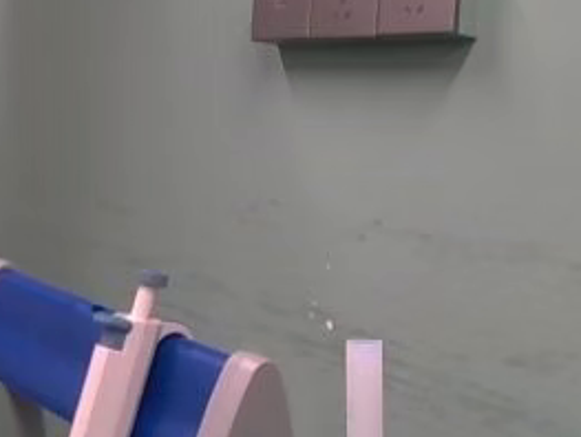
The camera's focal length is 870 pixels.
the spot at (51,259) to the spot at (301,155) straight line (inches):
20
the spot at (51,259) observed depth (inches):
49
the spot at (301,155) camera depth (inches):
36
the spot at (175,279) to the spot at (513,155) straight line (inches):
19
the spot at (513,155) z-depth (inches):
29
